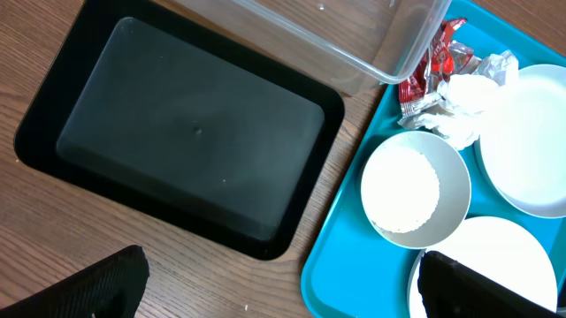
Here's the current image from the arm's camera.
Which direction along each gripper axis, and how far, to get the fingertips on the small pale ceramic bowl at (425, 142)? Right: 15.4 cm, down: 4.7 cm, forward: 21.7 cm.
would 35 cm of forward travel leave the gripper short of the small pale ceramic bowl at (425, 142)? No.
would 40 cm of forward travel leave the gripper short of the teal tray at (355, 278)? No.
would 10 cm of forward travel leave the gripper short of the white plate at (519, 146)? Yes.
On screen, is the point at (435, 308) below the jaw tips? Yes.
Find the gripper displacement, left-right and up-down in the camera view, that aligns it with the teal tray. Right: 8.2 cm, down: 19.4 cm.
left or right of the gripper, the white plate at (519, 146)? Right.
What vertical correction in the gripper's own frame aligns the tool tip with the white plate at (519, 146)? Down: 6.9 cm.
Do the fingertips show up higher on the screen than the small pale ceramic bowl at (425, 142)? No.
